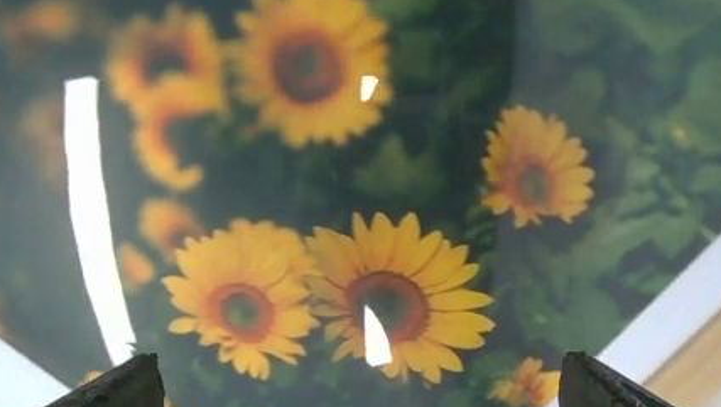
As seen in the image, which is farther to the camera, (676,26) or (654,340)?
(654,340)

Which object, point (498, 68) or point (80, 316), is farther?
point (80, 316)

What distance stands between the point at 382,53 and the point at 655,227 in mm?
122

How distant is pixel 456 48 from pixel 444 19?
1.1 centimetres

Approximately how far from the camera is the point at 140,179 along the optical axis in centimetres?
28.1

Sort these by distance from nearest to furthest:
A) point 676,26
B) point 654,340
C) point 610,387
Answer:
point 610,387 → point 676,26 → point 654,340

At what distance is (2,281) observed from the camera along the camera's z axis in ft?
0.955

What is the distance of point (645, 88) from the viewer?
0.265 m

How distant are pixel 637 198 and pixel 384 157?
9.6 centimetres

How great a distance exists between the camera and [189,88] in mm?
274

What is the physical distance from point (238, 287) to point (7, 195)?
0.096 metres

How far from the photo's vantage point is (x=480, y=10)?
263mm

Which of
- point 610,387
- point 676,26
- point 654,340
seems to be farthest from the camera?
point 654,340

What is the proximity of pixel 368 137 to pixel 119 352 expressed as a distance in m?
0.133

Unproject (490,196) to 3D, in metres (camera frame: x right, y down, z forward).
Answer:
(0.049, -0.002, 0.272)

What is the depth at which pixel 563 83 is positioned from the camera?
0.874ft

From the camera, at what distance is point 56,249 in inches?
11.33

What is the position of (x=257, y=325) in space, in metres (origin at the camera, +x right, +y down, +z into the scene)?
(-0.040, 0.048, 0.285)

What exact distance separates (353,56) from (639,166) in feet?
0.369

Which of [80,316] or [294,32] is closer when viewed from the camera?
[294,32]

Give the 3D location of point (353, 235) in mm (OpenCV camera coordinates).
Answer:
(-2, 12, 277)

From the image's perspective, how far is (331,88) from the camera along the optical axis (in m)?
0.270

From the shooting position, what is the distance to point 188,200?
28.0 cm
